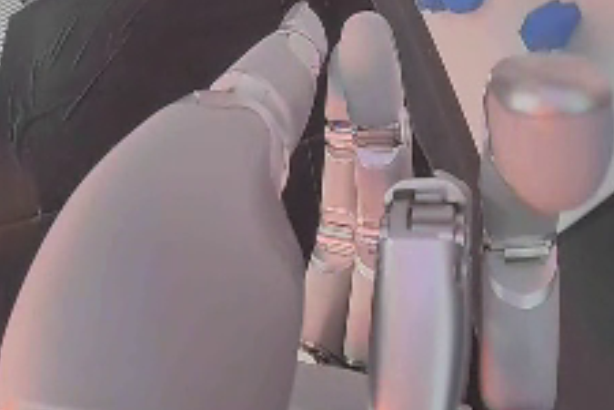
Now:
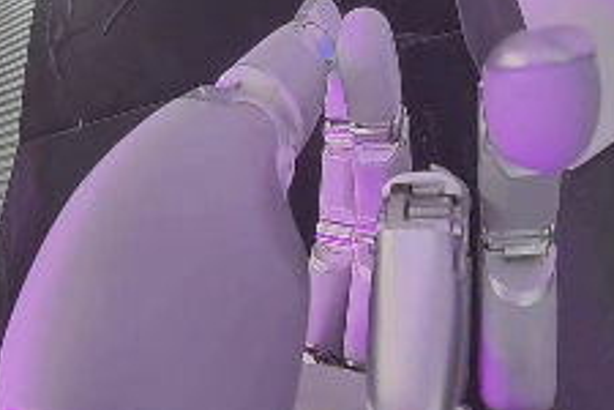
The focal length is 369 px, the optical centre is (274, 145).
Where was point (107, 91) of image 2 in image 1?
[68, 181]
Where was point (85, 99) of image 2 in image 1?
[46, 189]
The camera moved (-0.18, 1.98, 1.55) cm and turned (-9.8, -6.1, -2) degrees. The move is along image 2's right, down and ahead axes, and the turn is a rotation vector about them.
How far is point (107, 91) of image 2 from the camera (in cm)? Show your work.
In image 1: (68, 181)
Lens distortion: too large to triangulate
Estimated depth ≈ 104.4 cm
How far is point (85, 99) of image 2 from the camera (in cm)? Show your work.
In image 1: (46, 189)
Lens distortion: too large to triangulate
Estimated depth ≈ 106.6 cm
